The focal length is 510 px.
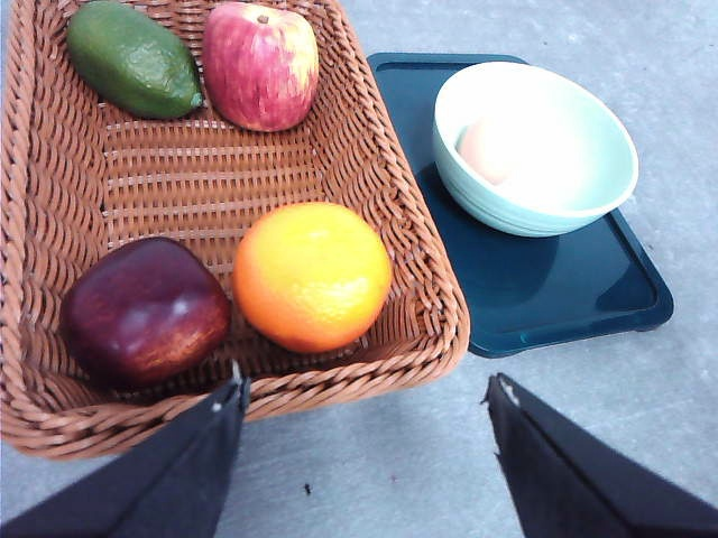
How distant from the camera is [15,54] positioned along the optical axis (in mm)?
264

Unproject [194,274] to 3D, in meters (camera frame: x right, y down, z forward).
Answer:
(-0.076, 0.002, 0.218)

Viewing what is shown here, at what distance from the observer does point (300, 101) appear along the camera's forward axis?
1.036 ft

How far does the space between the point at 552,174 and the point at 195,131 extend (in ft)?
0.831

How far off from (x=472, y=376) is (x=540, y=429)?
7.97 inches

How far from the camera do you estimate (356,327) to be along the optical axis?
23.4cm

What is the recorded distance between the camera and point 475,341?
29.9 centimetres

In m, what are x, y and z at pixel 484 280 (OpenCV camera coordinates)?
(0.072, 0.008, 0.331)

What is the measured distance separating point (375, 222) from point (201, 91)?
0.463ft

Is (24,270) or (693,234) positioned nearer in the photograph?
(24,270)

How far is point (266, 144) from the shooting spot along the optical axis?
0.342 metres

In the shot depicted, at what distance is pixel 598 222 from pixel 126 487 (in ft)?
1.231

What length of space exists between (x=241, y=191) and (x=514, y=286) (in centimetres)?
18.5

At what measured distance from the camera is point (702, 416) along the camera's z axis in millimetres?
315

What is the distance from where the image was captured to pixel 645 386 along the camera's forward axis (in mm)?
318

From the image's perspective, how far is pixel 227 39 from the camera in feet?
0.952

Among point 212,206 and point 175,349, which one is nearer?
point 175,349

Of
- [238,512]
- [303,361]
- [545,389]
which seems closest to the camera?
[238,512]

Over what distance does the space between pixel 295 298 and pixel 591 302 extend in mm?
214

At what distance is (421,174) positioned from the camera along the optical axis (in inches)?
14.65

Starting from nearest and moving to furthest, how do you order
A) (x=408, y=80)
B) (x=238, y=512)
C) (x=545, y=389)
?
1. (x=238, y=512)
2. (x=545, y=389)
3. (x=408, y=80)

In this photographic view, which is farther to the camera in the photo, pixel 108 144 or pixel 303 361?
pixel 108 144

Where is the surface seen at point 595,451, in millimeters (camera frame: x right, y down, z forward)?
(39, 32, 89)
